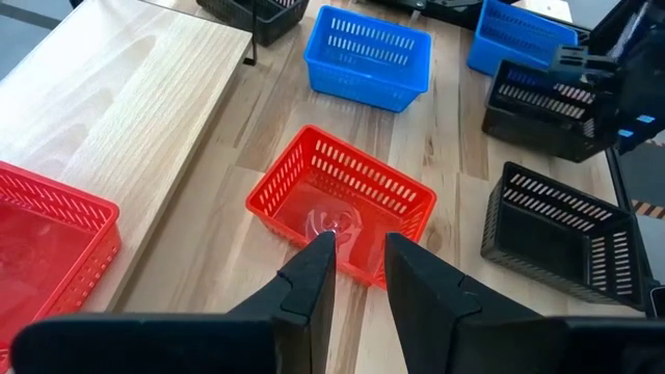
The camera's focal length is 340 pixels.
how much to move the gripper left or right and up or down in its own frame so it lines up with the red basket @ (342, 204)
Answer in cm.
0.3 to the left and 8.6 down
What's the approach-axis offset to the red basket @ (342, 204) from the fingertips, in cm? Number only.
25.0
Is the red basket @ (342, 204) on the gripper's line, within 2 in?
no
